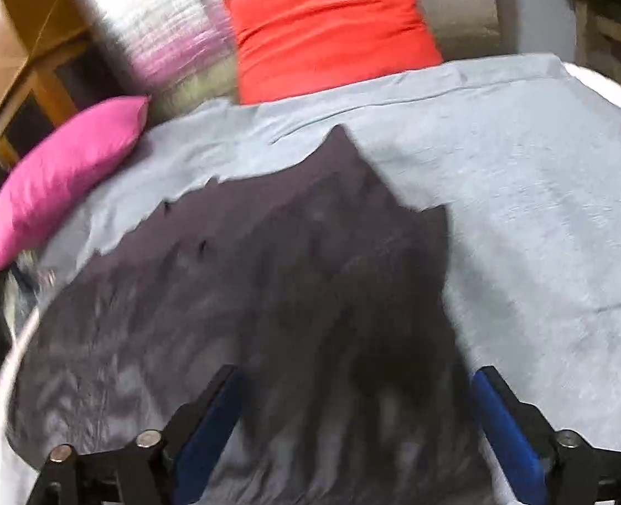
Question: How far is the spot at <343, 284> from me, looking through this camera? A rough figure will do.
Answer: 19 centimetres

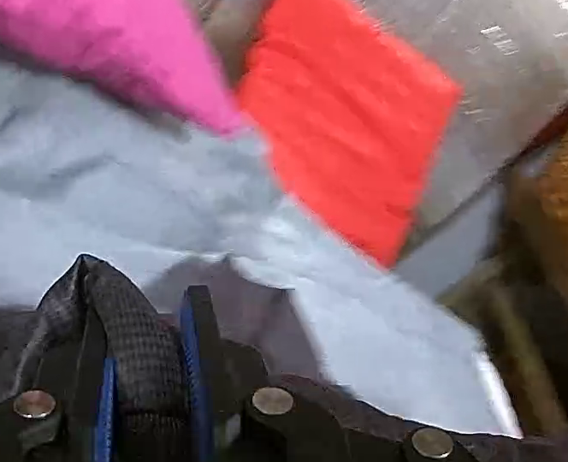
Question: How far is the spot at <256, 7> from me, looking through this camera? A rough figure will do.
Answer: 80 centimetres

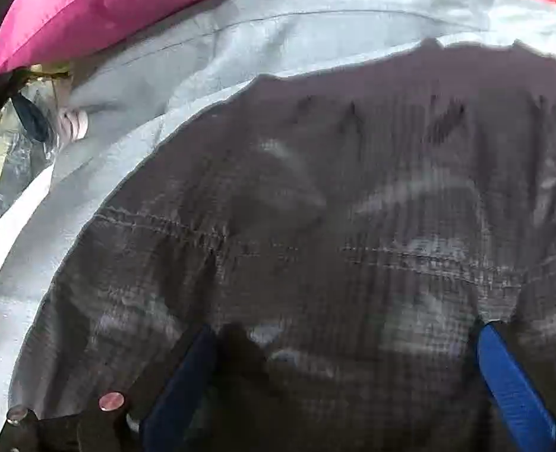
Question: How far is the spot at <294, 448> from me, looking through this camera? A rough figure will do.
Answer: 9 centimetres

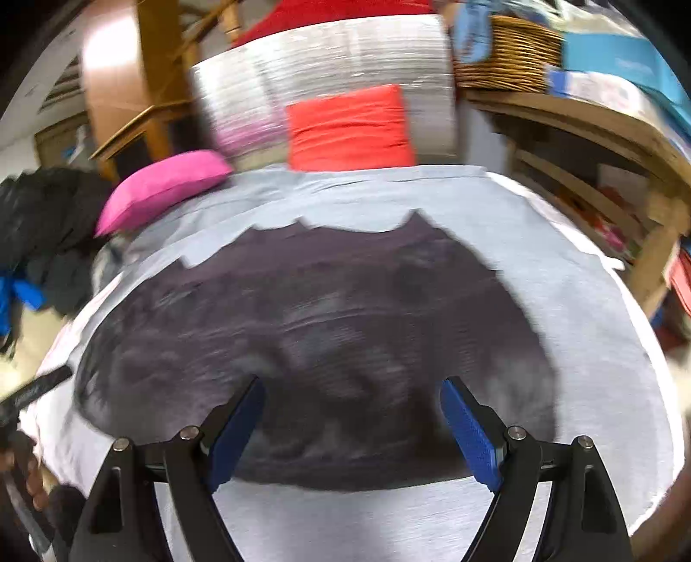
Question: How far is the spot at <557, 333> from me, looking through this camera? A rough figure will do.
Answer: 22 centimetres

